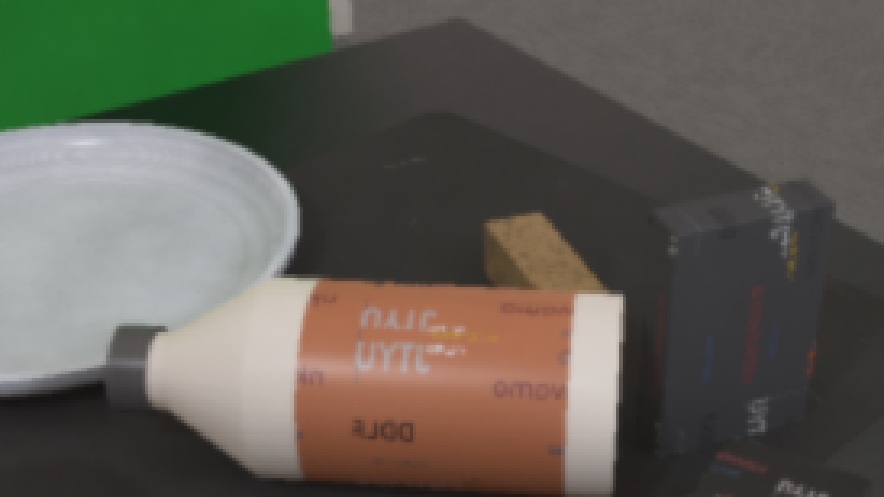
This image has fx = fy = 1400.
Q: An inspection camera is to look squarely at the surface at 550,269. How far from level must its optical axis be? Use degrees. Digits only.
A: 89
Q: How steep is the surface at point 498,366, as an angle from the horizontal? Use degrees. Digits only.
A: 41
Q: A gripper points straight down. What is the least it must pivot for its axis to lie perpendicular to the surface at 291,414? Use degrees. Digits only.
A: 74
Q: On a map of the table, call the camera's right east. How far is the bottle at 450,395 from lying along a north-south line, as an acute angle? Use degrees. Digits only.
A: 81
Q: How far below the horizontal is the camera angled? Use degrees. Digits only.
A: 31
